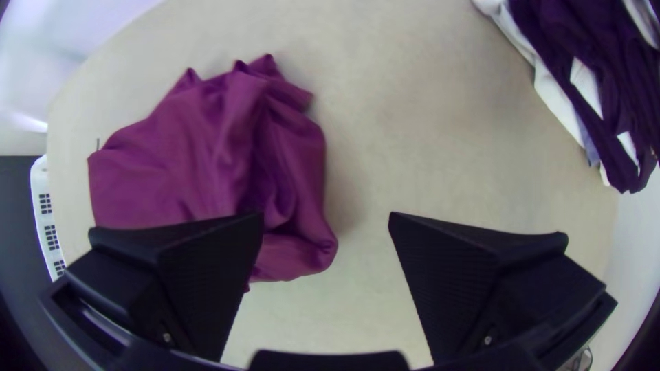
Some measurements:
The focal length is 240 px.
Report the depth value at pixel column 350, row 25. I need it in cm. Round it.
Roughly 19 cm.
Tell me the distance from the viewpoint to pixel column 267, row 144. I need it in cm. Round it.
I'd say 16 cm.
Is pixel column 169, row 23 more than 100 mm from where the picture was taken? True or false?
True.
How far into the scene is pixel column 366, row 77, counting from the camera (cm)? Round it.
The depth is 19 cm.
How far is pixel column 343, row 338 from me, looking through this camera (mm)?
Approximately 190 mm.
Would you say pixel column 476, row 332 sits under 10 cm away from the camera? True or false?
True.
